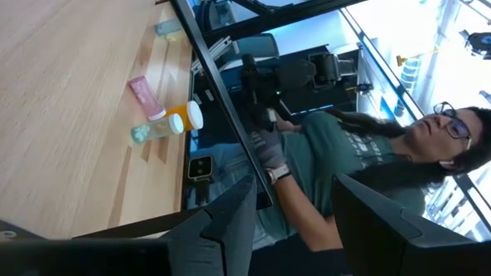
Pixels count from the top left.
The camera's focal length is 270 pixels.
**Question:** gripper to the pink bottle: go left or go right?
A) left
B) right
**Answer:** A

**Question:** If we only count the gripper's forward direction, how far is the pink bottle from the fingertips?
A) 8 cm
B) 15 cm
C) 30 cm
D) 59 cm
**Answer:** C

